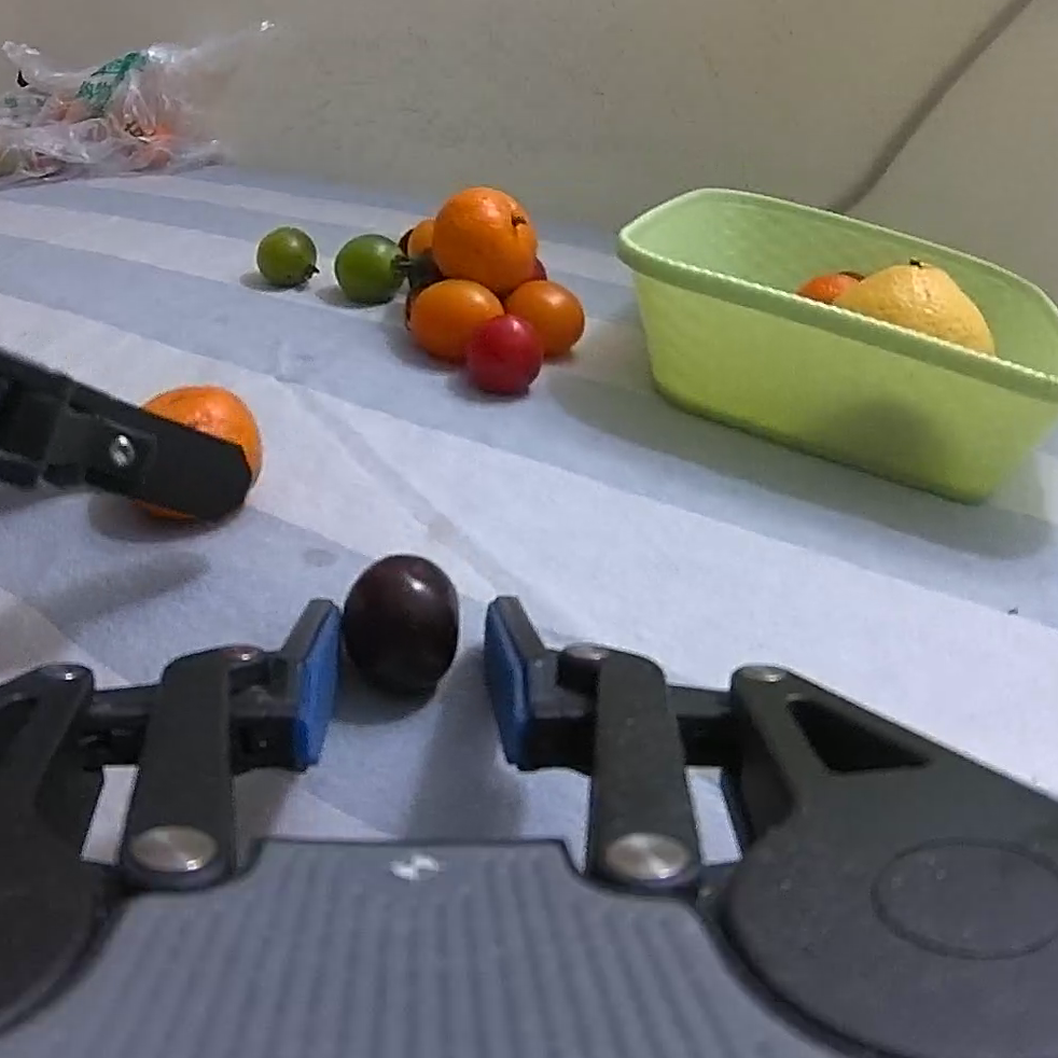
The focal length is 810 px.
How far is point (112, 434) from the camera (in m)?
0.142
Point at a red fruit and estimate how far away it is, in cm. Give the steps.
Location: (502, 358)
Opposite edges: (495, 394), (514, 315)
Span in the image = √((514 − 495)² + (394 − 315)²) = 81 px
Real span ≈ 2.7 cm
Distance from the camera = focal length × real span ÷ span in the image = 810 × 2.7 ÷ 81 = 27.0 cm
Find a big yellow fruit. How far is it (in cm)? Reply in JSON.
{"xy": [915, 294], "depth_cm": 21.4}
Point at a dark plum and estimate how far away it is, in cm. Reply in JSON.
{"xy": [401, 611], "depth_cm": 13.7}
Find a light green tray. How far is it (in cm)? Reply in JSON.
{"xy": [921, 412], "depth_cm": 20.7}
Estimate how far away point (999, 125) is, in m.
0.357
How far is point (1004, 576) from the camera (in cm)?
18.3
